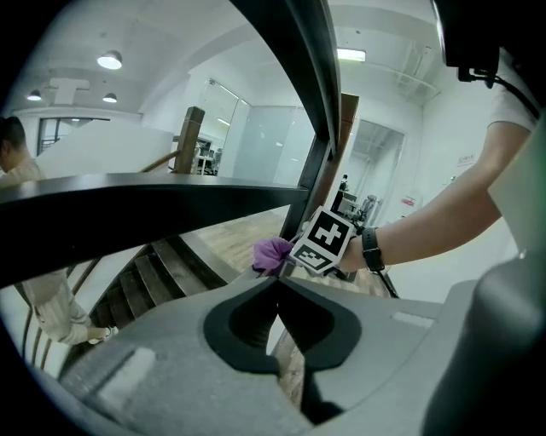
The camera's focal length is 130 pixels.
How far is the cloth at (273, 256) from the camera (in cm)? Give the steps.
Actual span ≈ 8.8 cm
Opposite edges: (254, 248), (284, 261)
Span in pixels = √((284 − 254)² + (261 − 248)²) = 33 px
Depth = focal length × actual span ÷ span in pixels = 130 × 8.8 ÷ 33 = 34.7 cm
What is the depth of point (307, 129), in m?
2.170
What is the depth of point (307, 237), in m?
0.186
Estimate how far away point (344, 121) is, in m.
0.442
